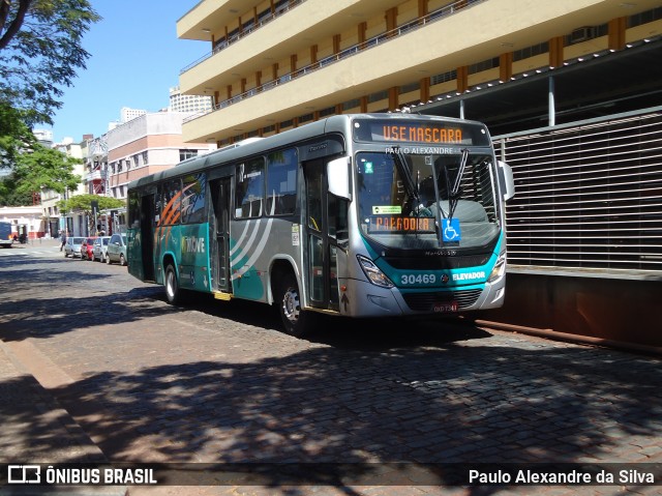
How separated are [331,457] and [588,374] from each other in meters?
3.51

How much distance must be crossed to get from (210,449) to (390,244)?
4.00 meters

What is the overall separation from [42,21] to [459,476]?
1841cm

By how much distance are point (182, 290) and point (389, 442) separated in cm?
1044

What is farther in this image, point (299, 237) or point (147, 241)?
point (147, 241)

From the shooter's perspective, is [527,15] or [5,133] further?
[5,133]

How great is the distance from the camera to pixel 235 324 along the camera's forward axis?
11797 millimetres

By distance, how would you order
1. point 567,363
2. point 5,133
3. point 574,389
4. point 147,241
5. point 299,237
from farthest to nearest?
point 5,133
point 147,241
point 299,237
point 567,363
point 574,389

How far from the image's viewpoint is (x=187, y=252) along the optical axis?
45.4 feet

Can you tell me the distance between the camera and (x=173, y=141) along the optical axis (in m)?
56.7

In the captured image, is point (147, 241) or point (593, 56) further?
point (147, 241)

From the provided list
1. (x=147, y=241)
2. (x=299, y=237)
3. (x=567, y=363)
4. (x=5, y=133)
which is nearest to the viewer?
(x=567, y=363)

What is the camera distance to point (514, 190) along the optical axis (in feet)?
32.4

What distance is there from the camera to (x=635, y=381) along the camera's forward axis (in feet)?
21.9

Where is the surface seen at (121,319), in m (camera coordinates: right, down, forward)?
(-4.10, 1.40, 12.86)

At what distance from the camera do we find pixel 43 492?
403 centimetres

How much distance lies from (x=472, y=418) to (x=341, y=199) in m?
3.72

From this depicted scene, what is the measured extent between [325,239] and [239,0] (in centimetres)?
2801

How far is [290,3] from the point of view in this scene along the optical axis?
1187 inches

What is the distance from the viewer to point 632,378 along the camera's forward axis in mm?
6801

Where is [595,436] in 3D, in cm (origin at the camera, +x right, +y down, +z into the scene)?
(204, 145, 506)

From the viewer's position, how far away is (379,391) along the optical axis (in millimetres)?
6586

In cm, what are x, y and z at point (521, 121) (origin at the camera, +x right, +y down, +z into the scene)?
(412, -272, 1417)
